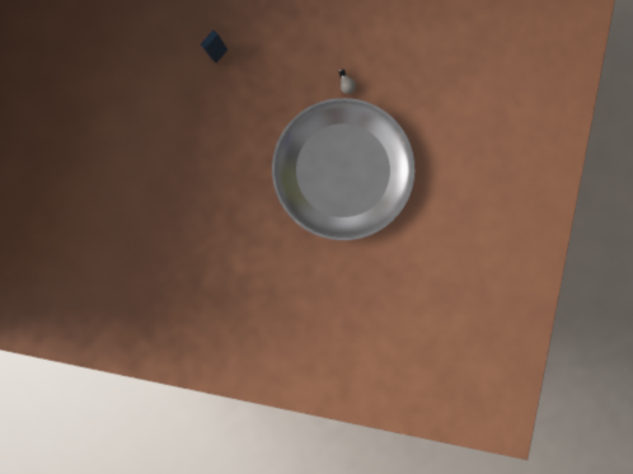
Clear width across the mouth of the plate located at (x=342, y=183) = 21 cm
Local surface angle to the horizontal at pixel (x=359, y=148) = 0 degrees
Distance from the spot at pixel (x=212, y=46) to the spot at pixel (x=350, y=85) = 22 cm
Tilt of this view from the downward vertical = 3 degrees
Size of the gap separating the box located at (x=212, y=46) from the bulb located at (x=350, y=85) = 18 cm
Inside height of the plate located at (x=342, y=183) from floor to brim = 2 cm
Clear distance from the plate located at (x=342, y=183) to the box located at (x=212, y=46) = 16 cm
